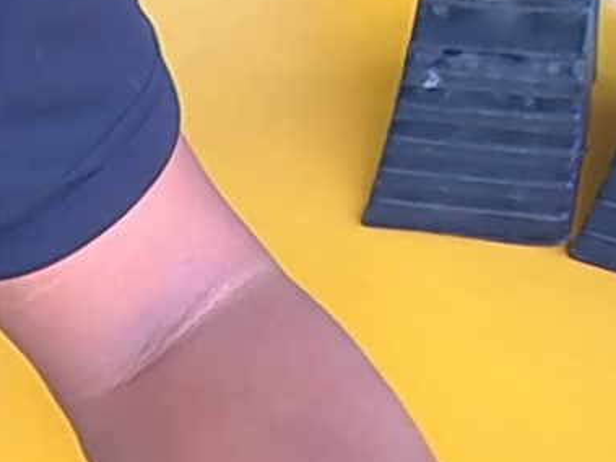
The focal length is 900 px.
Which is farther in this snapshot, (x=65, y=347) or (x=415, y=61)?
(x=415, y=61)

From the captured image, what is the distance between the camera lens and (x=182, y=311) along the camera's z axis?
277 mm

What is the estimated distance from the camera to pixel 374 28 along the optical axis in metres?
0.595

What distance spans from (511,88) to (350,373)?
230mm

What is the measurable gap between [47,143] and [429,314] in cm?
23.1

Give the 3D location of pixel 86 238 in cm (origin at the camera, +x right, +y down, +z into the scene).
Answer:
(-5.8, 0.2, 25.2)

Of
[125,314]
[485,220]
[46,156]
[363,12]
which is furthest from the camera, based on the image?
[363,12]

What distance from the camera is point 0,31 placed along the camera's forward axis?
0.736ft

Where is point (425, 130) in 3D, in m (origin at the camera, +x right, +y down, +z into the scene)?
(0.059, -0.050, 0.452)

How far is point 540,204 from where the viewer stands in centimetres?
42.0

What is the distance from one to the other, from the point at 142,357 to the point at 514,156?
0.229m

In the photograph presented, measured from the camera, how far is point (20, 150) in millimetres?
234

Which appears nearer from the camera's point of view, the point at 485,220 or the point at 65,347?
the point at 65,347

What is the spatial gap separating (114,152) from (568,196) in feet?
0.792

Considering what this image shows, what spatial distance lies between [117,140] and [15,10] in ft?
0.137

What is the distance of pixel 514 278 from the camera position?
400 millimetres

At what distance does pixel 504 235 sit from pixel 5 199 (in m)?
0.246

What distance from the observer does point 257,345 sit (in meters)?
0.270

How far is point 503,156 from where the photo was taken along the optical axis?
0.437 metres

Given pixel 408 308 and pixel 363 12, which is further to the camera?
pixel 363 12

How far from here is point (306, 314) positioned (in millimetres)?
290

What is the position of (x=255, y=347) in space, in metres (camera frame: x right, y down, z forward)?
(-0.015, 0.034, 0.270)

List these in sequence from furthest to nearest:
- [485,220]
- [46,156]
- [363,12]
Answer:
[363,12]
[485,220]
[46,156]
